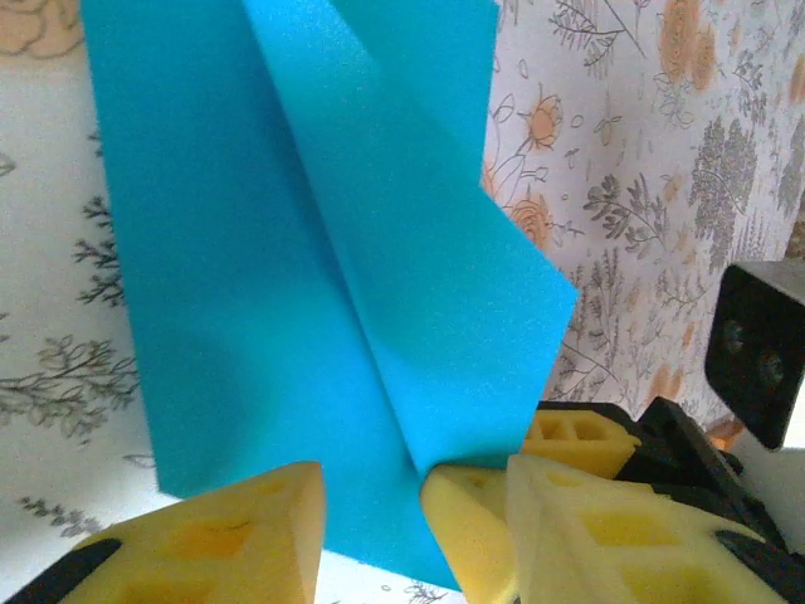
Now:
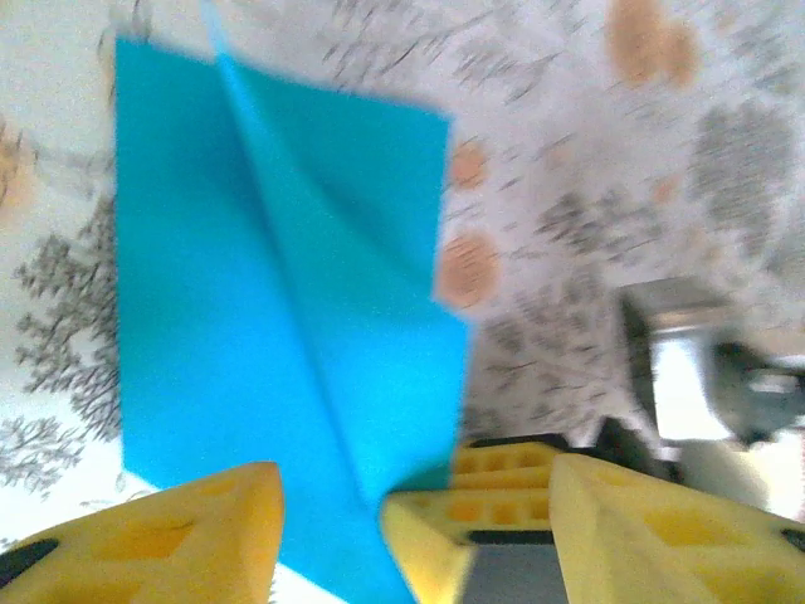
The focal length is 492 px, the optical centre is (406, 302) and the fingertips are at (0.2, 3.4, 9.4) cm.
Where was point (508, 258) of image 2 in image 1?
[559, 231]
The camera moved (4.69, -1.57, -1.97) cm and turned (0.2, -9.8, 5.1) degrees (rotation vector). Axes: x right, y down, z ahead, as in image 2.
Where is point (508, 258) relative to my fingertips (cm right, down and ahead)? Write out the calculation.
Match in image 1: (559, 231)
Lens distortion: small
With the camera's turn undone = (559, 231) rotated by (-0.2, 9.8, -5.1) degrees = (650, 210)
Disparity in x = 650 - 508 = 142 px
Pixels from centre = 650 - 406 = 244 px
Depth = (focal length * move right - pixels from centre * move ahead) / disparity = (492 * 4.69 - 244 * (-1.97)) / 142 = (2307.48 - (-480.68)) / 142 = 2788.16 / 142 = 19.6 cm
Right of the camera = (x - centre x) * depth / focal length = (508 - 406) * 19.6 / 492 = 4.1 cm
Down from the camera = (y - centre y) * depth / focal length = (258 - 302) * 19.6 / 492 = -1.8 cm
Offset = (right, down, depth) - fingertips = (4.1, -1.8, 19.6) - (0.2, 3.4, 9.4) = (3.9, -5.2, 10.2) cm
Between the fingers? no
